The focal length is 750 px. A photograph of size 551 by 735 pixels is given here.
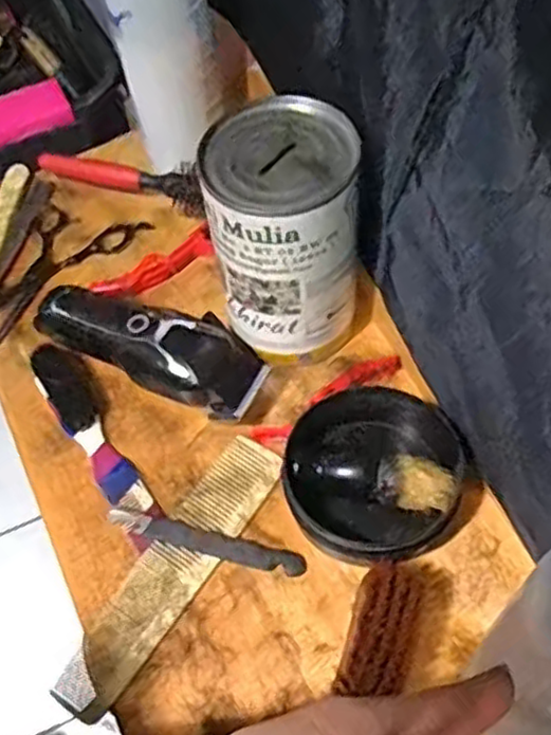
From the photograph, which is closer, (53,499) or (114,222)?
(53,499)

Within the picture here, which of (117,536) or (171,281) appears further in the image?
(171,281)

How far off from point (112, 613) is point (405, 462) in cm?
18.7

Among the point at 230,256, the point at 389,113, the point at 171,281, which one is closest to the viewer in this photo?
the point at 389,113

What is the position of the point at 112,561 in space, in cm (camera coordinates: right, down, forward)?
(-9.6, 11.4, 42.9)

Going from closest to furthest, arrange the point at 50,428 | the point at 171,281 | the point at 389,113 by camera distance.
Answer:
the point at 389,113, the point at 50,428, the point at 171,281

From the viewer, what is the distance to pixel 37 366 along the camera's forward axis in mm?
499

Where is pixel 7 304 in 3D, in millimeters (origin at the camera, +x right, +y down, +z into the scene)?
(-193, -45, 543)

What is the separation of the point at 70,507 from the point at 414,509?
21.0 cm

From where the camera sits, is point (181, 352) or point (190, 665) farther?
point (181, 352)

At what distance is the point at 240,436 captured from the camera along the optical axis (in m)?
0.469

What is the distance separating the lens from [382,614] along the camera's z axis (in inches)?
14.60

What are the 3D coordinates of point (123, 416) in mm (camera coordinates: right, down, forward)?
(-100, 32, 486)

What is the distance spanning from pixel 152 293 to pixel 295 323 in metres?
0.131

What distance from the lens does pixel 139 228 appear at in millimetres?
575

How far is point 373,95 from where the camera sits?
388 millimetres

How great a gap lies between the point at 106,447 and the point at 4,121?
0.739 meters

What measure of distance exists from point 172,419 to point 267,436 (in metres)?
0.065

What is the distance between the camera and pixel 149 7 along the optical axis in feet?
1.645

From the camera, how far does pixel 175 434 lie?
18.81 inches

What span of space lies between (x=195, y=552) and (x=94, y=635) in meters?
0.073

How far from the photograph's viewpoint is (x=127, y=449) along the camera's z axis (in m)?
0.472

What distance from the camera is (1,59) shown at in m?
1.208
